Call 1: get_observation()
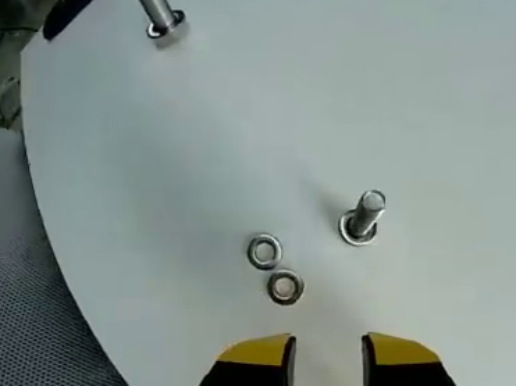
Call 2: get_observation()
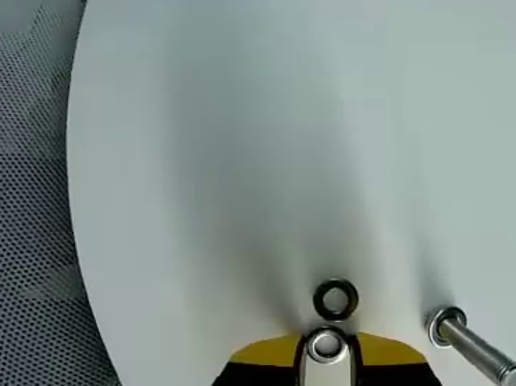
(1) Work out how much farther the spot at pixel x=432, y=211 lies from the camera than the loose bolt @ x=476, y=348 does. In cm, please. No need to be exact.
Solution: Estimated 4 centimeters.
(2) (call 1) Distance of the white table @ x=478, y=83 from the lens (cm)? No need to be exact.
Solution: It's roughly 16 centimeters from the lens.
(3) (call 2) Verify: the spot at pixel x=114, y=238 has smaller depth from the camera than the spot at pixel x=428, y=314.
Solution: No.
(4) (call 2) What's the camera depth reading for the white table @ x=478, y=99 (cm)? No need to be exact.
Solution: Roughly 11 centimeters from the viewpoint.
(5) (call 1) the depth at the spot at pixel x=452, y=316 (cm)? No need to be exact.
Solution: 12 centimeters, roughly.
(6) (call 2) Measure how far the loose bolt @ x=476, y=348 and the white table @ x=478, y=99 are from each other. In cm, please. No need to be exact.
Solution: It comes to 12 centimeters.
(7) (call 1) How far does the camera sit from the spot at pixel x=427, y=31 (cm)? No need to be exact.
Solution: The camera is 18 centimeters from the spot at pixel x=427, y=31.
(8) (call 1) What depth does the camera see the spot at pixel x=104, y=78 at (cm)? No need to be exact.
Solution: The camera is 24 centimeters from the spot at pixel x=104, y=78.
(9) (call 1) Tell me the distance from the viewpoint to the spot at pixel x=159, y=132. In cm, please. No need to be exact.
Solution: It's roughly 20 centimeters from the lens.
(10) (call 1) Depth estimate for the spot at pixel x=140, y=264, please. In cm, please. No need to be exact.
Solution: The spot at pixel x=140, y=264 sits about 18 centimeters away.
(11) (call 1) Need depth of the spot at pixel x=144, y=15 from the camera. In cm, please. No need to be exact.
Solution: About 26 centimeters.
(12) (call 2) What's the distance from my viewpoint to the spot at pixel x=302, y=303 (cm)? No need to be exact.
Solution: The depth is 12 centimeters.
